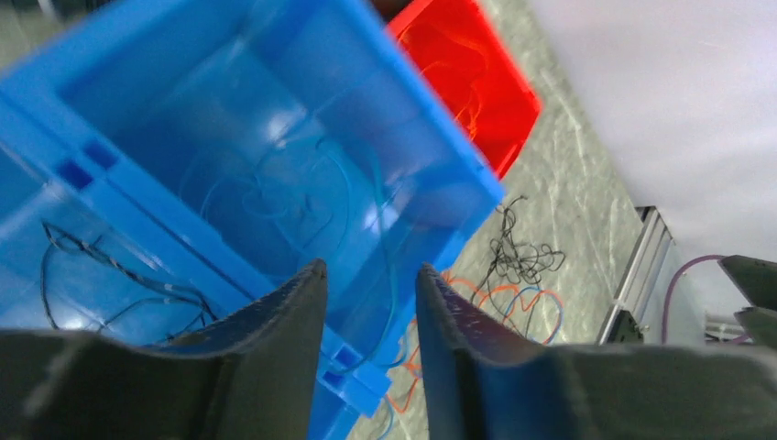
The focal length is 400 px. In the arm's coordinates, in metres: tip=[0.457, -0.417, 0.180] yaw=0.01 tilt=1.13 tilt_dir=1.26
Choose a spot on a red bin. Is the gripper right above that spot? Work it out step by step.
Red bin: pixel (443, 32)
Spot straight below the gripper: (258, 272)
Error right in the image ~ 0.127 m
Error up in the image ~ 0.202 m
Image right, in the arm's axes = (cos(yaw), sin(yaw)) = (cos(0.01), sin(0.01)) = (1.000, 0.010)
Image up, in the arm's axes = (-sin(yaw), cos(yaw)) = (-0.010, 1.000)
Move = error right * image right + error up * image up = 0.127 * (1.000, 0.010) + 0.202 * (-0.010, 1.000) = (0.125, 0.203) m
Target = tip + move = (0.457, -0.417) + (0.125, 0.203) = (0.582, -0.214) m
Distance to move = sqrt(0.125**2 + 0.203**2) = 0.238 m
Lined up (within 0.02 m)? 0.238 >= 0.02, so no
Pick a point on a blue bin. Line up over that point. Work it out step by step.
Blue bin: pixel (246, 110)
Spot straight below the gripper: (258, 272)
Error right in the image ~ -0.016 m
Error up in the image ~ 0.115 m
Image right, in the arm's axes = (cos(yaw), sin(yaw)) = (cos(0.01), sin(0.01)) = (1.000, 0.010)
Image up, in the arm's axes = (-sin(yaw), cos(yaw)) = (-0.010, 1.000)
Move = error right * image right + error up * image up = -0.016 * (1.000, 0.010) + 0.115 * (-0.010, 1.000) = (-0.017, 0.115) m
Target = tip + move = (0.457, -0.417) + (-0.017, 0.115) = (0.440, -0.302) m
Distance to move = sqrt((-0.017)**2 + 0.115**2) = 0.116 m
Lined up already (within 0.02 m)? 0.116 >= 0.02, so no
